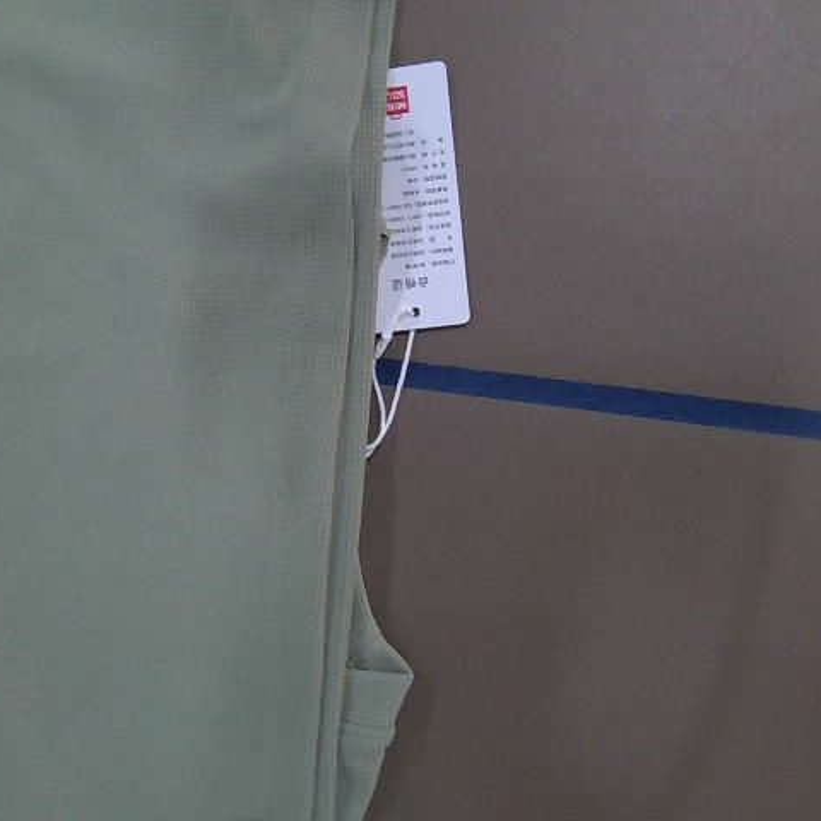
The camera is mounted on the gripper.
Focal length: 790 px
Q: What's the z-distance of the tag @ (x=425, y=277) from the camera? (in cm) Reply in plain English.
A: In this image, the depth of the tag @ (x=425, y=277) is roughly 29.3 centimeters.
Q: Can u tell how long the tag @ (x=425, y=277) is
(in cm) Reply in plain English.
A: Physically, the tag @ (x=425, y=277) is about 9.9 centimeters in length.
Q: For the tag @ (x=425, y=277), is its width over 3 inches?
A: No
